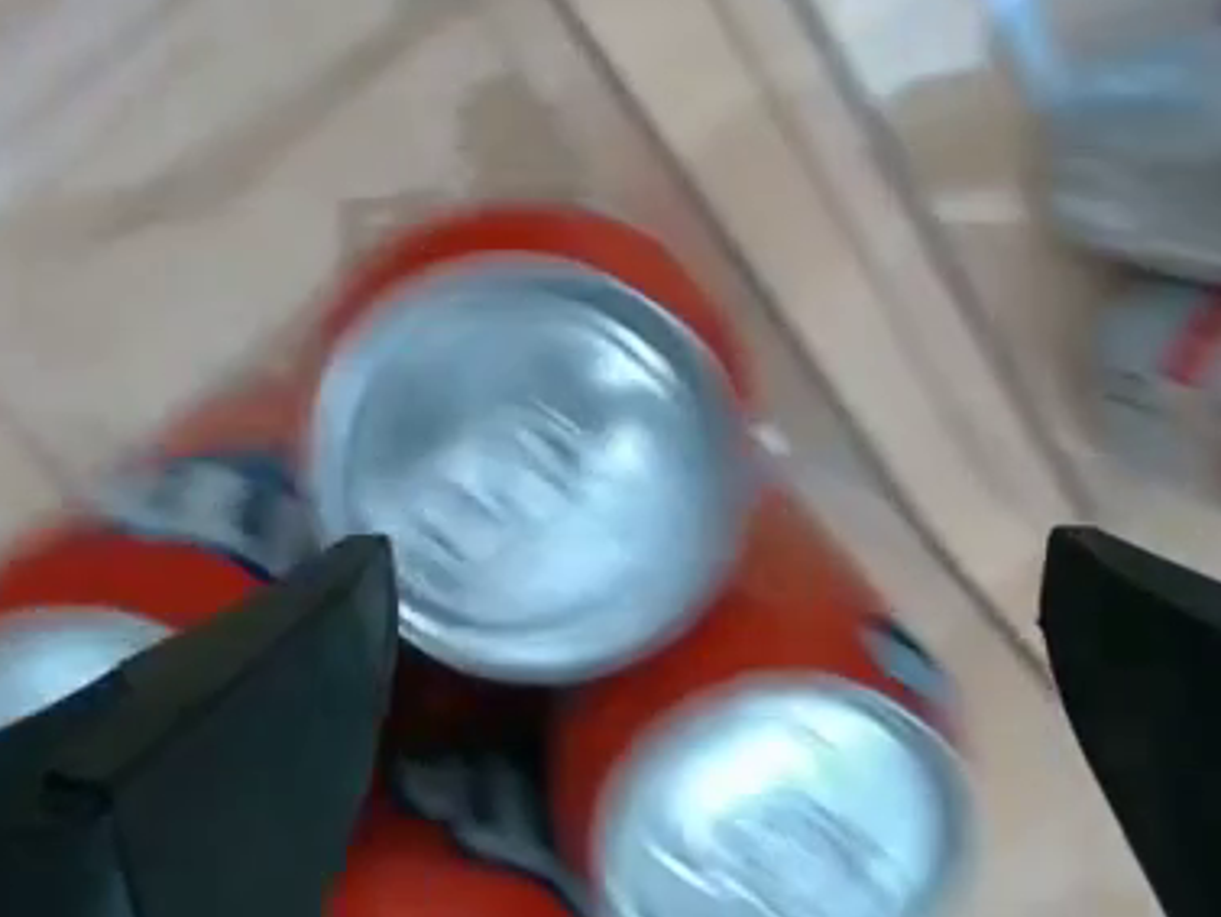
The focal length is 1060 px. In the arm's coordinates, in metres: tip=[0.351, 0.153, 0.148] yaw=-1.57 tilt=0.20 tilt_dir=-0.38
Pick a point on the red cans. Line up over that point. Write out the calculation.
Red cans: at (529, 468)
Going straight down, the gripper lands at: (671, 505)
Offset right in the picture ≈ -0.020 m
Offset up in the picture ≈ 0.006 m
Picture right, in the arm's axes = (cos(yaw), sin(yaw)) = (cos(-1.57), sin(-1.57)) = (0.001, -1.000)
Picture up, in the arm's axes = (-sin(yaw), cos(yaw)) = (1.000, 0.001)
Move = offset right × picture right + offset up × picture up = -0.020 × (0.001, -1.000) + 0.006 × (1.000, 0.001) = (0.006, 0.020) m
Target = tip + move = (0.351, 0.153) + (0.006, 0.020) = (0.357, 0.173) m
Length of the move = √(0.006² + 0.020²) = 0.021 m
Lined up to begin with (within 0.02 m)? 0.021 ≥ 0.02, so no
